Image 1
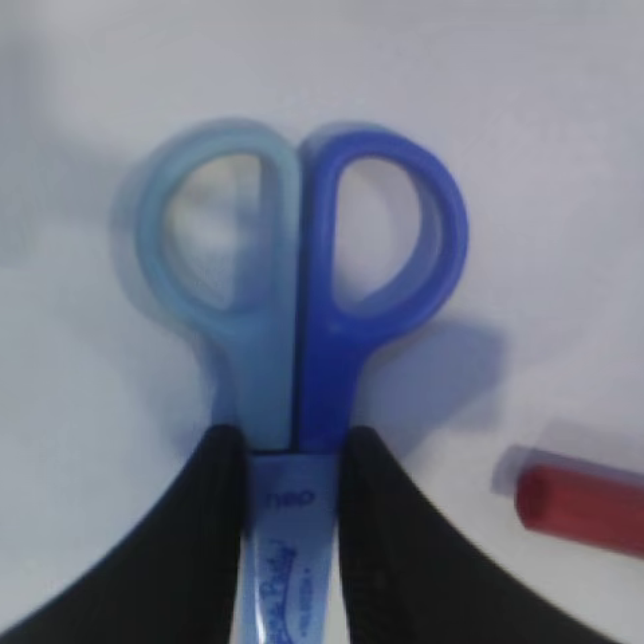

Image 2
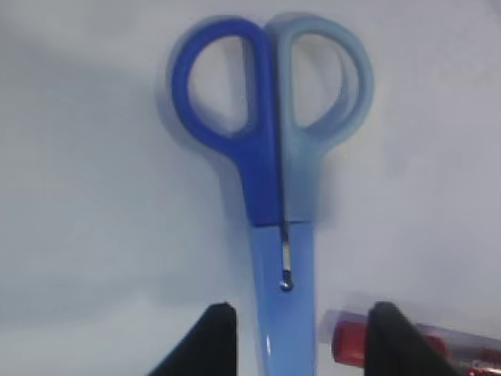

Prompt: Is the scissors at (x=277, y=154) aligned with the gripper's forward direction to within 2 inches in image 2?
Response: yes

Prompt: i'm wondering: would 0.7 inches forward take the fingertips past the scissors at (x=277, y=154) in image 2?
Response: no

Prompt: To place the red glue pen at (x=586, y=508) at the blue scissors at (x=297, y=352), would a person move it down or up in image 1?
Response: up

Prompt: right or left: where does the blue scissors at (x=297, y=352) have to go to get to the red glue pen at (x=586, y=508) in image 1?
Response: right

